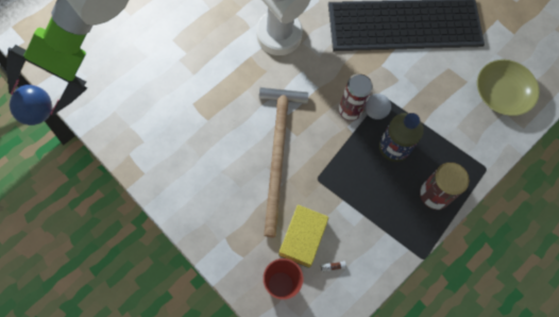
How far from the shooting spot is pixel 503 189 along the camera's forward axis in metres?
2.36

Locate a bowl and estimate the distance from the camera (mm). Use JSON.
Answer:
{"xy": [507, 87], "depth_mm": 1429}

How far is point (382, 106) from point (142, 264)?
1.21m

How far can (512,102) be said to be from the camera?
1417 mm

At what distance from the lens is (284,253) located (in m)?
1.24

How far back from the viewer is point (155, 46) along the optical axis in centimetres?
142.2

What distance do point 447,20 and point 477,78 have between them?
0.17 m

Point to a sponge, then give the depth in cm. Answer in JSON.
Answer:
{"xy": [303, 236], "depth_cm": 125.6}

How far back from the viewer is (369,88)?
1.26m

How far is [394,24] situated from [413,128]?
1.119 ft

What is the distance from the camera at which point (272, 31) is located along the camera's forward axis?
1.38 metres

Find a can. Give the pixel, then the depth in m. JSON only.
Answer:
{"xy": [355, 97], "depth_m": 1.267}

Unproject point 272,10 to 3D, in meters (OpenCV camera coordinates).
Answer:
(-0.014, -0.309, 1.275)

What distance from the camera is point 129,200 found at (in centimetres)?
226.4

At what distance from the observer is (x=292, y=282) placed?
4.108ft

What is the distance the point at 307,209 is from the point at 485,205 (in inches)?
50.13

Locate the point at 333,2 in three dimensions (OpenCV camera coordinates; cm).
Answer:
(12.8, -37.3, 147.0)

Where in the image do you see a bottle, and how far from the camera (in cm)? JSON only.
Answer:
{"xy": [401, 136], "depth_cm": 125.0}
